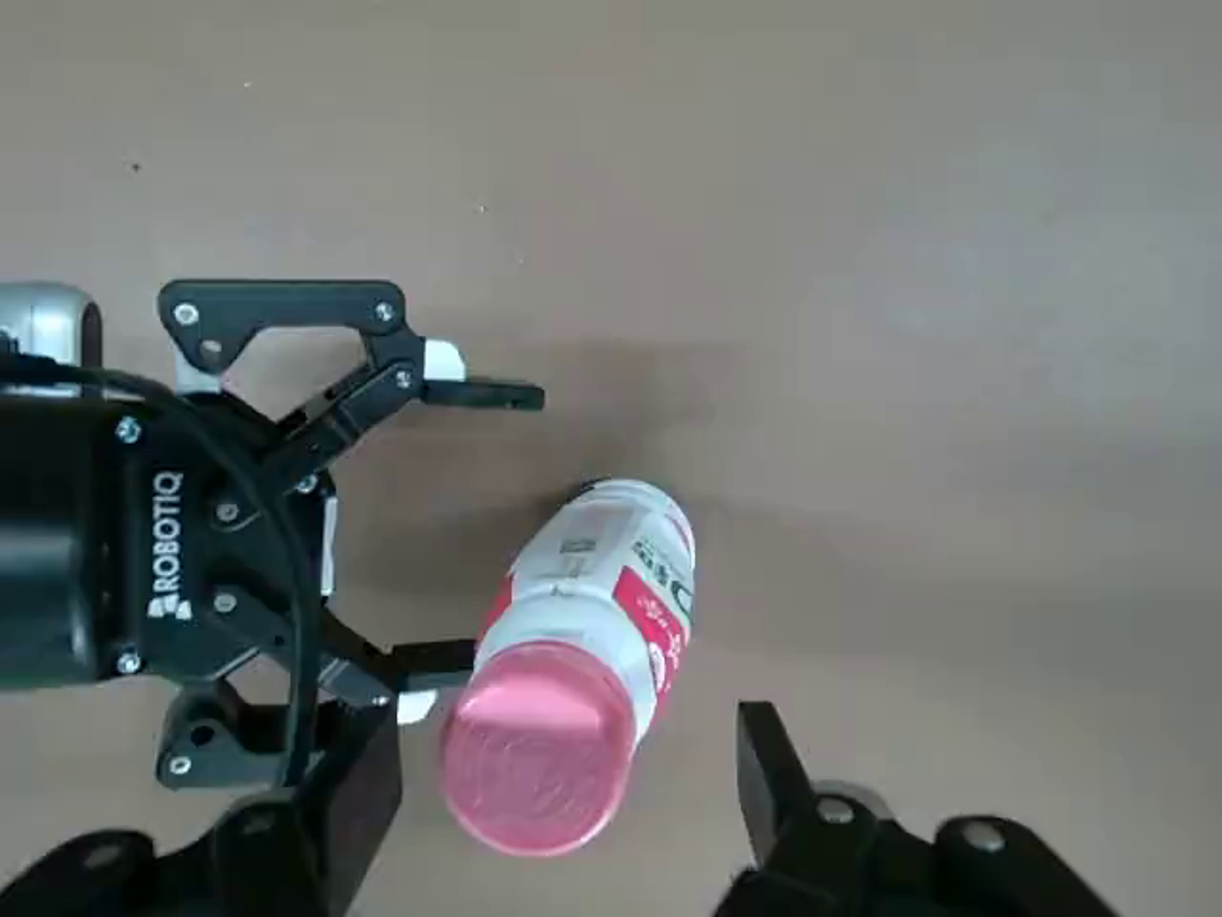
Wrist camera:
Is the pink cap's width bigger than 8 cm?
No
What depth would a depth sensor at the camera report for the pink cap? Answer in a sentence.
That's 14.6 cm.
